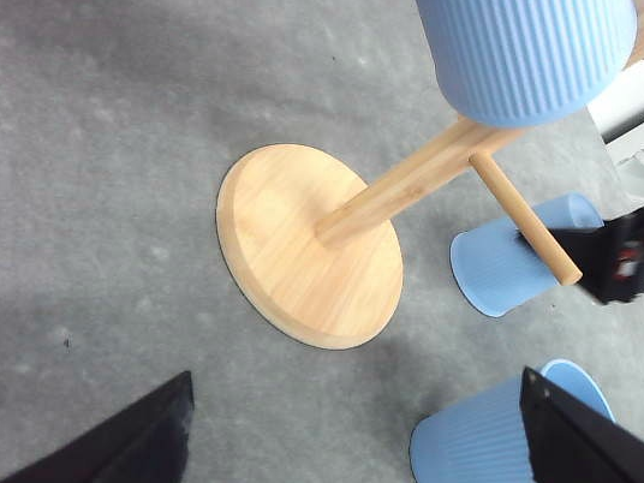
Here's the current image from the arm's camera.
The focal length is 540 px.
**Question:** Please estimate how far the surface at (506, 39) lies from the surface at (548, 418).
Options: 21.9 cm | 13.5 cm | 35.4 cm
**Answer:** 13.5 cm

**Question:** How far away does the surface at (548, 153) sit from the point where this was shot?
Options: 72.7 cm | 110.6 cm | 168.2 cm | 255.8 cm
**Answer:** 72.7 cm

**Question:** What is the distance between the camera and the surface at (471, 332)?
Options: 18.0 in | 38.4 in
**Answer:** 18.0 in

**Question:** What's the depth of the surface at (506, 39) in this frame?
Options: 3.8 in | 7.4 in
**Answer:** 7.4 in

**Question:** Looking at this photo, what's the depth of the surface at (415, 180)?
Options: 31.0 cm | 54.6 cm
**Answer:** 31.0 cm

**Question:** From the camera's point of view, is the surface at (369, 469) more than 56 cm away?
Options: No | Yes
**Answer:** No

